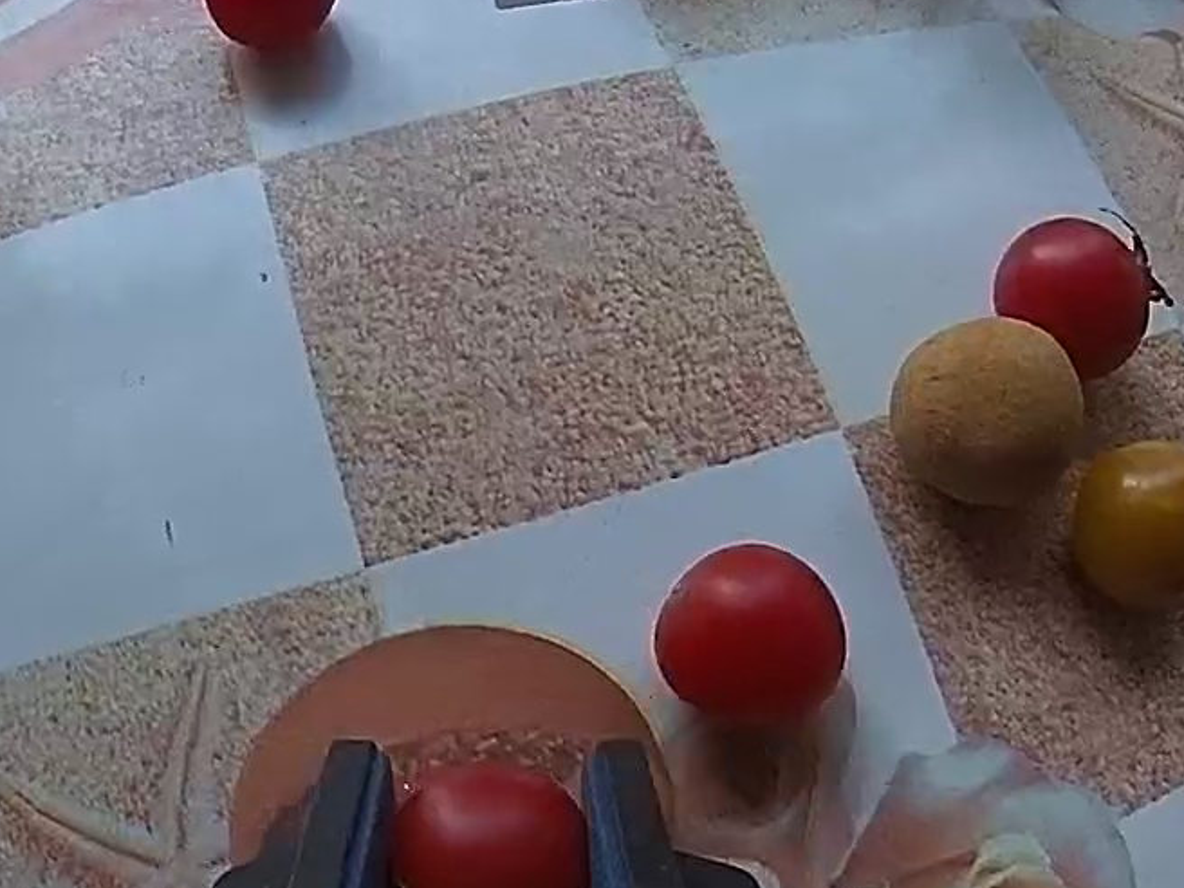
Q: Range to the red cherry tomato located at (751, 636)? No need to be exact. Reply in plain English.
A: The photo places the red cherry tomato located at (751, 636) at a depth of 12 cm.
Q: The red cherry tomato located at (751, 636) — how wide is it in reality? No need to be exact. Reply in plain English.
A: A gripper closing on the red cherry tomato located at (751, 636) needs an opening of about 2 cm.
